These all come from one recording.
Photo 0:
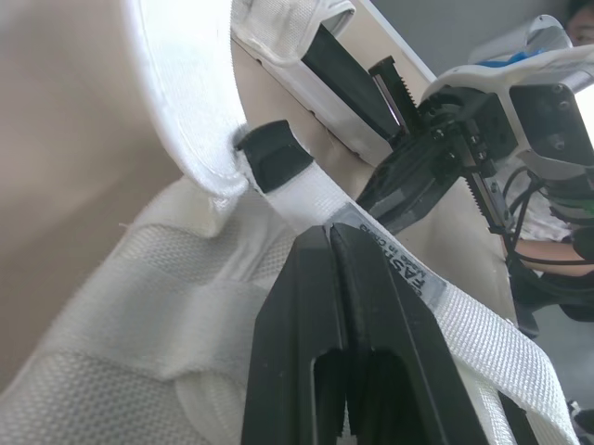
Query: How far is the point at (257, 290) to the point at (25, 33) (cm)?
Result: 13.3 cm.
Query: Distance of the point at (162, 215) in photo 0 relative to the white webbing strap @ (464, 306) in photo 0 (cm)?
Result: 9.2 cm.
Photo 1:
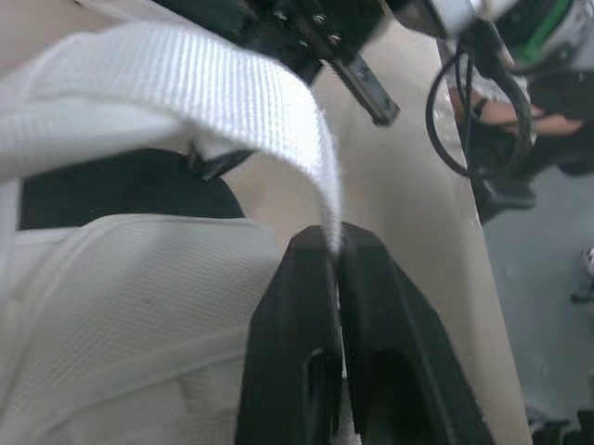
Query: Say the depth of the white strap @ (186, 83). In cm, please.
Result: 6.6 cm.
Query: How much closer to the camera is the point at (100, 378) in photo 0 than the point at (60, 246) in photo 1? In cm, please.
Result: 2.8 cm.
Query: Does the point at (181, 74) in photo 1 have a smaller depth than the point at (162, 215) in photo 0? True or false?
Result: True.
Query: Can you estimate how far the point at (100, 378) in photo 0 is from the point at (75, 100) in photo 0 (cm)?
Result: 11.0 cm.
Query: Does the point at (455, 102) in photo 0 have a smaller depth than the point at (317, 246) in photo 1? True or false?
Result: False.
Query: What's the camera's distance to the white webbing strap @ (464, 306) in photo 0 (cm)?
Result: 10.2 cm.
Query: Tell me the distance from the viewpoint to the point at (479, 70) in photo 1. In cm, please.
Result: 16.7 cm.
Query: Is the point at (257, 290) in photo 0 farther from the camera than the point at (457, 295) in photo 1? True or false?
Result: False.
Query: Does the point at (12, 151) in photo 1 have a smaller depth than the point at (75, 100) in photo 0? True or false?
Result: True.
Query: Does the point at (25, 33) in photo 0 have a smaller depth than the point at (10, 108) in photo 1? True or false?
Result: False.
